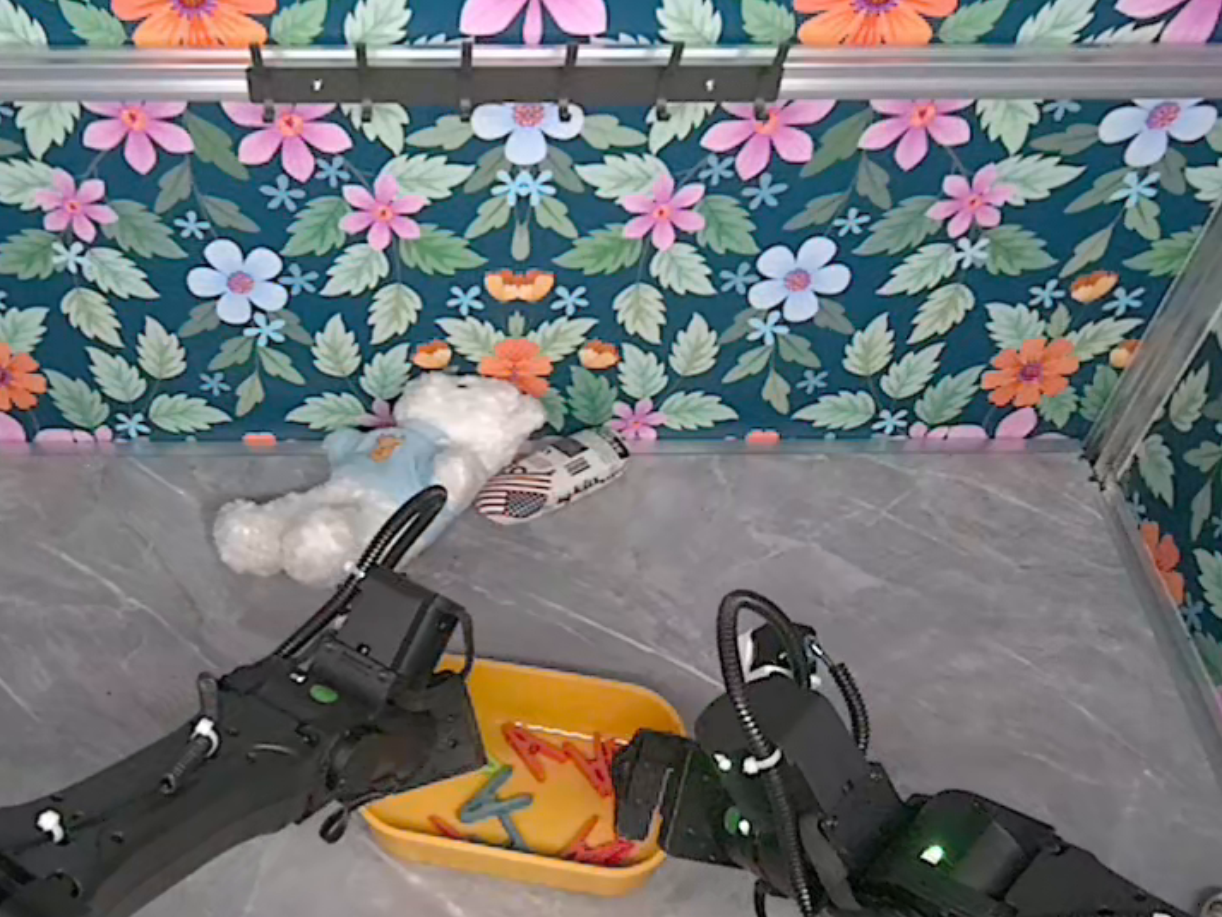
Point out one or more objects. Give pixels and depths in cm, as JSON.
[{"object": "small printed pouch", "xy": [559, 465], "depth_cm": 116.4}, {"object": "black hook rail", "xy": [364, 86], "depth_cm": 95.0}]
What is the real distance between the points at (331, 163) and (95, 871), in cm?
69.3
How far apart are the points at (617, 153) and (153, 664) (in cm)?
57.7
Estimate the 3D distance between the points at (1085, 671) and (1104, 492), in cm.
28.0
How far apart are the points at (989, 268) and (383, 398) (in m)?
0.562
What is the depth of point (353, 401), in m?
1.225
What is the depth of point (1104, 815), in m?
0.977
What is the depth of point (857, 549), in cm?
115.8
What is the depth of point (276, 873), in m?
0.954
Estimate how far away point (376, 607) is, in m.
0.718
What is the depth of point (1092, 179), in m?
1.040
